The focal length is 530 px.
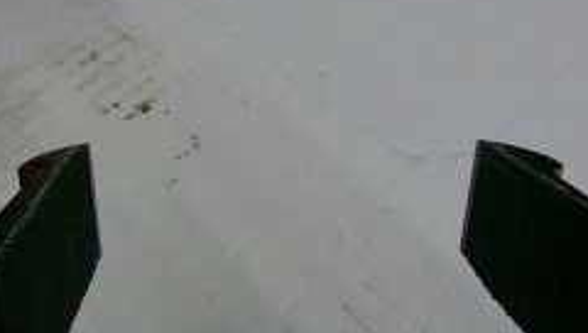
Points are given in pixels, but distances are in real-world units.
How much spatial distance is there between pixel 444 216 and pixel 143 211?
11.7 centimetres

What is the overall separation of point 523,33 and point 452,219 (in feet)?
0.382

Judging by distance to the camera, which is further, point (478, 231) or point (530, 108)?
point (530, 108)

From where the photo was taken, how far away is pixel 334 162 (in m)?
0.224

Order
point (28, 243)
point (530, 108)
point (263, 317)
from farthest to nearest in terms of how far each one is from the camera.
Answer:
point (530, 108), point (263, 317), point (28, 243)

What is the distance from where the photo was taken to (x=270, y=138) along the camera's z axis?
23.0cm

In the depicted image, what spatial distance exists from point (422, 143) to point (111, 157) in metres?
0.131

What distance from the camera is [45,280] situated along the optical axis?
7.7 centimetres

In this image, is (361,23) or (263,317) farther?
(361,23)

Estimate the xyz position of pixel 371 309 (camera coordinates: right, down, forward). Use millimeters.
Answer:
(26, 50, 188)

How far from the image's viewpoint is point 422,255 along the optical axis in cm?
20.1

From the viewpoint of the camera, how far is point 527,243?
0.092 m

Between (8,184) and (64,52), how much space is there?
0.080 metres

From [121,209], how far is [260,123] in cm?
7.1

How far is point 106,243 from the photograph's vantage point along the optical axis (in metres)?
0.197

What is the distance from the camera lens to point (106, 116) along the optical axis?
23.3 centimetres

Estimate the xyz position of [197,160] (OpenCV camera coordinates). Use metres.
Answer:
(-0.041, -0.003, 0.221)

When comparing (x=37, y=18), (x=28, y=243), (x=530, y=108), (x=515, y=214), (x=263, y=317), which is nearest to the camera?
(x=28, y=243)

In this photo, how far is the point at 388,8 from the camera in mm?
281

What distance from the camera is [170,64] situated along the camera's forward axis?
0.830 feet

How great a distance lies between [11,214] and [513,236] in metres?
0.082

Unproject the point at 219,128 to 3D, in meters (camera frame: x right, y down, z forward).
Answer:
(-0.033, -0.017, 0.232)

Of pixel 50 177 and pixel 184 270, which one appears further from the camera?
pixel 184 270
